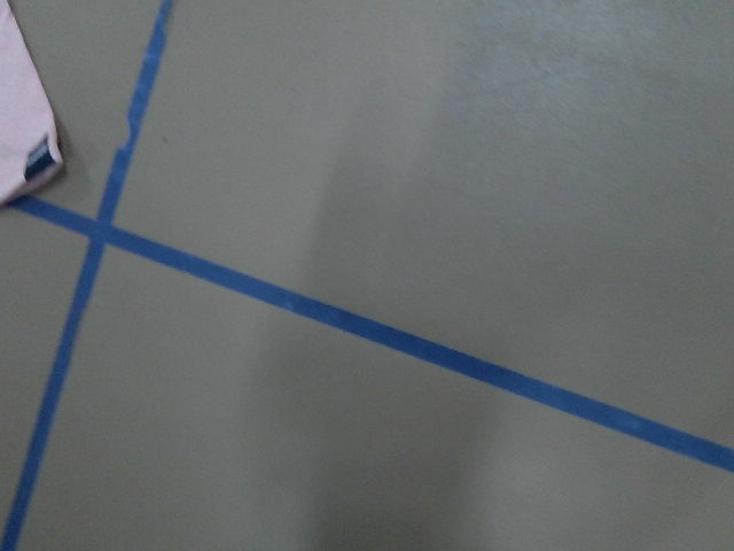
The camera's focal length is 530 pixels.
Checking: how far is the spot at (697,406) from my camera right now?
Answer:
Looks like 24.0 centimetres.
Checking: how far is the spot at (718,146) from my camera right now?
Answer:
Looks like 23.9 centimetres.
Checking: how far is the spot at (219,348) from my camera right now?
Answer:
Looks like 27.4 centimetres.
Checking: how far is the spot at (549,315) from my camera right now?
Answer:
Looks like 25.0 centimetres.
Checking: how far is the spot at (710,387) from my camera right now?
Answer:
Looks like 24.0 centimetres.
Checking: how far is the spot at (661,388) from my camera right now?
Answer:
Looks like 24.3 centimetres.
